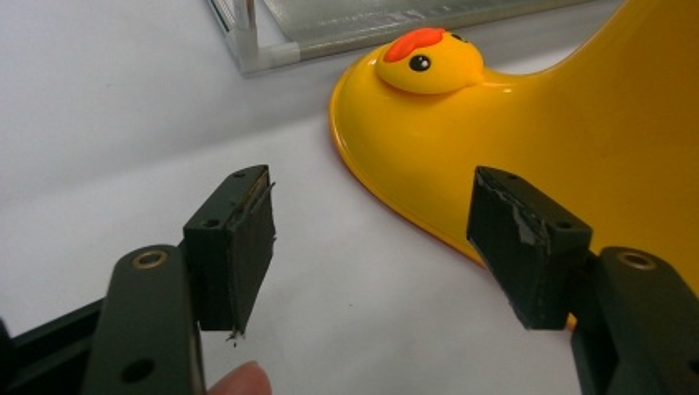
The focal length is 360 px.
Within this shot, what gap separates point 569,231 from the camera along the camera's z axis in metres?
0.072

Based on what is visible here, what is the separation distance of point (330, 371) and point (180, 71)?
0.548 feet

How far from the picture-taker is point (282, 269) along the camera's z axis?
0.145m

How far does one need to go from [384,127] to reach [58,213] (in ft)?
0.456

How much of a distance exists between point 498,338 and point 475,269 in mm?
30

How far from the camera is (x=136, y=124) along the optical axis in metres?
0.169

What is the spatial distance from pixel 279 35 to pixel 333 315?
16.7cm

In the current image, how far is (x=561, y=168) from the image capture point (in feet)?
0.465

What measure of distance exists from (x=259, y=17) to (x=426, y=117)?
13.5cm

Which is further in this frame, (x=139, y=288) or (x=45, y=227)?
(x=45, y=227)

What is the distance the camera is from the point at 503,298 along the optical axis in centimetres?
15.3

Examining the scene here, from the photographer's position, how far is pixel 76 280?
0.130m

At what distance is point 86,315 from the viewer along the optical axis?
0.212 feet

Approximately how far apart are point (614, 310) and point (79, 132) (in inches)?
7.96

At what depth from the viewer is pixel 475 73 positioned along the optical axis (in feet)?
0.487

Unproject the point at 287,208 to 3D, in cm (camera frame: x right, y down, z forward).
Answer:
(-2.7, 0.5, 16.0)

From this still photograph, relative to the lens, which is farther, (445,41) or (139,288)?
(445,41)

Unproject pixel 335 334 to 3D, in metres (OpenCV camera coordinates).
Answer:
(-0.005, 0.052, 0.135)

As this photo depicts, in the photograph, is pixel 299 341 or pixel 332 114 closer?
pixel 299 341

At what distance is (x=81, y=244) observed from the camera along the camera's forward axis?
13.7 cm

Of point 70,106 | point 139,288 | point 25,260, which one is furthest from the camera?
point 70,106

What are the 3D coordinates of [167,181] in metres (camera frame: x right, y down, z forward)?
(-0.079, -0.007, 0.156)

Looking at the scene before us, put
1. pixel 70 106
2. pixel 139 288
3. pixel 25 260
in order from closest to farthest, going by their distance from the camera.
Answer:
pixel 139 288, pixel 25 260, pixel 70 106
